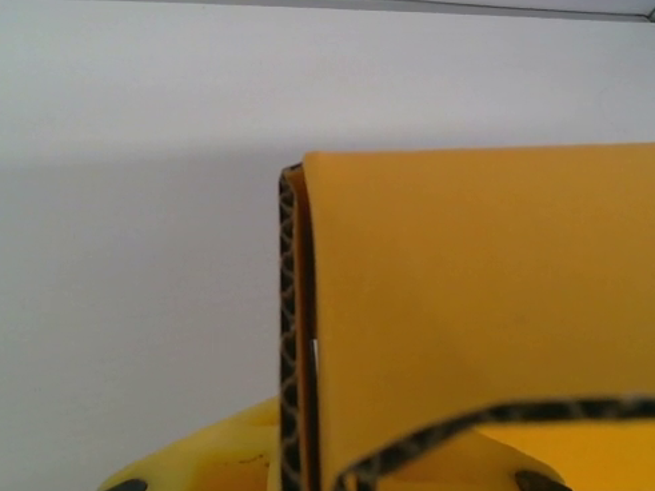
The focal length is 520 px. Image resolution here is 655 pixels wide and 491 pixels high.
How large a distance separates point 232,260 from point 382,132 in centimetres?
16.7

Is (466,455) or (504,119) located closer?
(466,455)

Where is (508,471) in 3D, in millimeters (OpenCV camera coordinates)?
(22, 27, 64)

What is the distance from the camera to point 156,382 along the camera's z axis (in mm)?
246

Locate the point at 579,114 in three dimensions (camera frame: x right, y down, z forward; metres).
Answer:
(0.242, -0.126, 0.501)

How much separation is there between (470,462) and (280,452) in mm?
24

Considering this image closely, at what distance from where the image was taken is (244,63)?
1.281 ft

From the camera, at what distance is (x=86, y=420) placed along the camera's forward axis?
22.8 centimetres

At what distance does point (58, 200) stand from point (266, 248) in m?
0.117

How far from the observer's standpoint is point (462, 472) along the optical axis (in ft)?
0.215

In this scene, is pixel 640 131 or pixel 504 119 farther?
pixel 640 131

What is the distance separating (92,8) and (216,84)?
111 millimetres

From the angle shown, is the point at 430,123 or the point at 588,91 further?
the point at 588,91

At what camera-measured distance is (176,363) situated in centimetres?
25.4

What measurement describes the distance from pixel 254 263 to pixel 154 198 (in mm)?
70

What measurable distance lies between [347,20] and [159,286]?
314mm

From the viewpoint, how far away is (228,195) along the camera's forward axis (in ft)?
1.045

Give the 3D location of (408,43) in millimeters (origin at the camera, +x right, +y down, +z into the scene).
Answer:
(75, -186, 476)

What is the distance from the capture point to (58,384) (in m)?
0.232

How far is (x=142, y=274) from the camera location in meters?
0.273

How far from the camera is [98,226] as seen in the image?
0.280 metres

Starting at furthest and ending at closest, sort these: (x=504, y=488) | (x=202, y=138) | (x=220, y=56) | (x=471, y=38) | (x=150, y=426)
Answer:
(x=471, y=38) > (x=220, y=56) > (x=202, y=138) > (x=150, y=426) > (x=504, y=488)

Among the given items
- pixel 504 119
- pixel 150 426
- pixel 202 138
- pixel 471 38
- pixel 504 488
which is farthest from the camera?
pixel 471 38
